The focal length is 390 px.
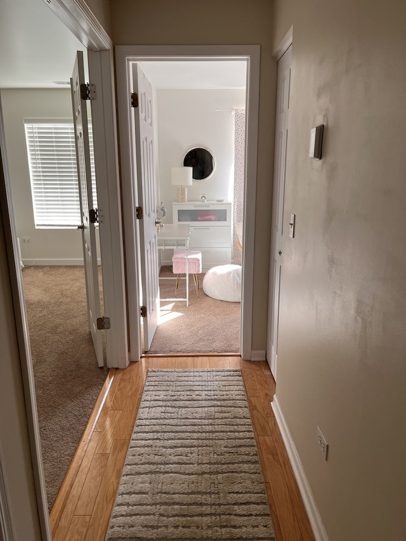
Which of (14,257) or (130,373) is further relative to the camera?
(130,373)

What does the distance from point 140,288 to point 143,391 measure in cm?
77

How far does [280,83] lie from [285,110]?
248 mm

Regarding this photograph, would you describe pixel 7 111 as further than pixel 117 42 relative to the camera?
Yes

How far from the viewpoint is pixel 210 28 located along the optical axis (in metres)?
2.43

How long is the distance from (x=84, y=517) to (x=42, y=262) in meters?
4.69

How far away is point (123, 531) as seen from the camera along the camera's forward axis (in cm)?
158

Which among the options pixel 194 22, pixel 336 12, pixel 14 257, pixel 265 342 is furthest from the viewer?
pixel 265 342

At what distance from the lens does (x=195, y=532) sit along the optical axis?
1.57 m

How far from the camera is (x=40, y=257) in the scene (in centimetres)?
579

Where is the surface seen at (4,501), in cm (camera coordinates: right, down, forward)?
(-53, 61, 104)

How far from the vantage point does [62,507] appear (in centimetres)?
170

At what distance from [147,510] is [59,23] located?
10.2ft

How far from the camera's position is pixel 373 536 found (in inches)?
40.4

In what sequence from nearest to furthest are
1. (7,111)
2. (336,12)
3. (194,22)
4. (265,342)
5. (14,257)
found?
(14,257) → (336,12) → (194,22) → (265,342) → (7,111)

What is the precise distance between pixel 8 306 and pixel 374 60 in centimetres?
121

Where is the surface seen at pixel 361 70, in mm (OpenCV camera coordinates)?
(465, -589, 1147)

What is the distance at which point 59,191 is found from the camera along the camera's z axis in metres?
5.57

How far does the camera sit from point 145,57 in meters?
2.47

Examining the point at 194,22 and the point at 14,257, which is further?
the point at 194,22

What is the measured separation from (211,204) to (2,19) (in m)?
3.11

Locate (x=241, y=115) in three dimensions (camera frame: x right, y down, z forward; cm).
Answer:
(51, -206, 520)

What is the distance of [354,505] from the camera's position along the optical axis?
45.9 inches
